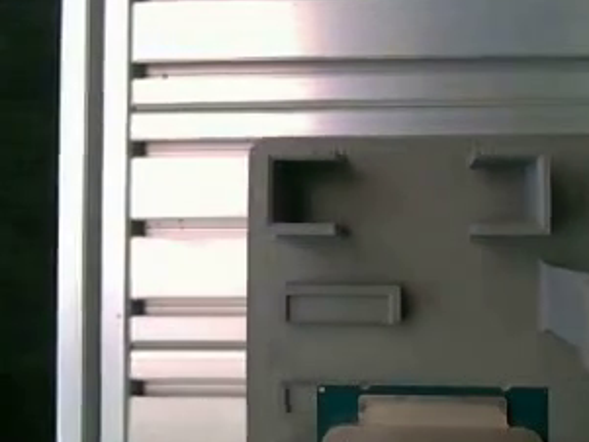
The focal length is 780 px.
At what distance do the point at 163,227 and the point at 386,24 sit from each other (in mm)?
153

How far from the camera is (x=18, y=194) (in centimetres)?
131.0

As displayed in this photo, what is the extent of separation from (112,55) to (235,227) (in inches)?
4.27

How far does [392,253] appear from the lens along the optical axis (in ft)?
1.230

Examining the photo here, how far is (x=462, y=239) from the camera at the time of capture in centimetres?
37.0

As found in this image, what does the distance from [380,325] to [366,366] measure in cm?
2.1

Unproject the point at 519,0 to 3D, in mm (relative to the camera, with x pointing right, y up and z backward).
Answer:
(112, 110, -373)

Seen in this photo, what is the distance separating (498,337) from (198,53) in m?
0.205

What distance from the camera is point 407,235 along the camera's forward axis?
37.4cm

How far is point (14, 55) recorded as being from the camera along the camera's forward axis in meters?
1.316

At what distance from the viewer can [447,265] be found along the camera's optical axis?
14.58 inches

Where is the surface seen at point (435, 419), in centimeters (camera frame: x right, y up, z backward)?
(2.8, -3.9, -15.1)

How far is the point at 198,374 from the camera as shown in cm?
39.7

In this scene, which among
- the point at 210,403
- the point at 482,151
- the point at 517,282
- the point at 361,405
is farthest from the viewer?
the point at 210,403

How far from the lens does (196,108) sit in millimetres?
401

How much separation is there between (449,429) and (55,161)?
1.233 metres

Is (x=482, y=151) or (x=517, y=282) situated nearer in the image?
(x=482, y=151)

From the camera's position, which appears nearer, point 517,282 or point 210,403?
point 517,282

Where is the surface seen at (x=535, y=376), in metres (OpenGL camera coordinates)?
(0.114, -0.074, -0.360)

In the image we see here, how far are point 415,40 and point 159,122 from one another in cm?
13.6

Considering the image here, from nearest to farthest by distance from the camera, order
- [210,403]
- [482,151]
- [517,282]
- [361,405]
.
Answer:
[361,405] < [482,151] < [517,282] < [210,403]

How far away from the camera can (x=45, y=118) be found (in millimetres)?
1306

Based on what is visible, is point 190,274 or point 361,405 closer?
point 361,405
